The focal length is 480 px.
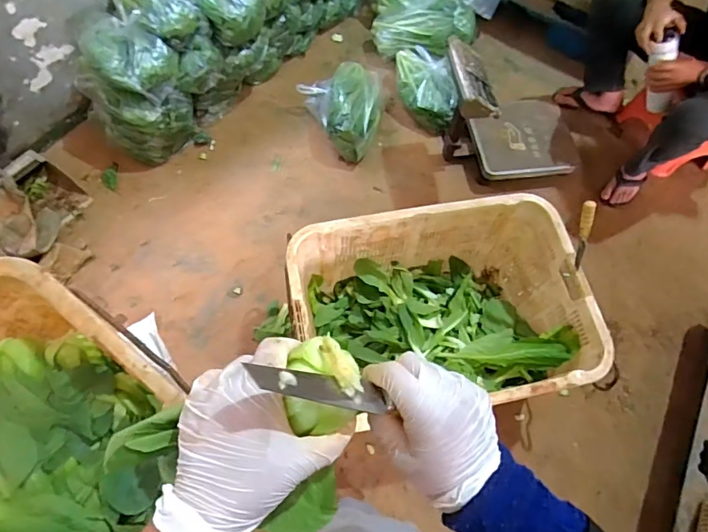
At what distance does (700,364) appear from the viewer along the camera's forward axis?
51.31 inches

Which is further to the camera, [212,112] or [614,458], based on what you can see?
[212,112]

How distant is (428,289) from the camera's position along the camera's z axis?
1.387m

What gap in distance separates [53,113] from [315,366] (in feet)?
5.489

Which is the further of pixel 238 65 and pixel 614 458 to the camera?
pixel 238 65

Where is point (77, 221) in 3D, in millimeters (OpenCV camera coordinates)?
(-880, -141, 1526)

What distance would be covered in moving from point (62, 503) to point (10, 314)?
245mm

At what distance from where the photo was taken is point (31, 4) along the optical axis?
1339 millimetres

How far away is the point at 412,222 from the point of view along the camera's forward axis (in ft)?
3.955

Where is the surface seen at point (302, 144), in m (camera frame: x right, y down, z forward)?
(-0.181, -0.425, 1.679)

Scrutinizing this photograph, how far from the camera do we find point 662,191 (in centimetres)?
160.9

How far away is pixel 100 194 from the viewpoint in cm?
157.6

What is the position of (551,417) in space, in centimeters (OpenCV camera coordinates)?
(54.6, 41.8, 132.8)

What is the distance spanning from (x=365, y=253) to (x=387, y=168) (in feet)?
1.430

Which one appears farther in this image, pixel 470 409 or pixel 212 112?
pixel 212 112

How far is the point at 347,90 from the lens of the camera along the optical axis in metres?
1.542

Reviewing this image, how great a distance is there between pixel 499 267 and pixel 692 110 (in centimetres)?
63.8

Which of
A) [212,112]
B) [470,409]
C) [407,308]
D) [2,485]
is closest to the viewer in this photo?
[470,409]

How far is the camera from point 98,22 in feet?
4.773

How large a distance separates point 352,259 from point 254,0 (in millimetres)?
846

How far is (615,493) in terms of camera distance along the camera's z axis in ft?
4.280

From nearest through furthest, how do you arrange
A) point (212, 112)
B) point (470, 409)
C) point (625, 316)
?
1. point (470, 409)
2. point (625, 316)
3. point (212, 112)

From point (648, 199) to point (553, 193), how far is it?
13.35 inches
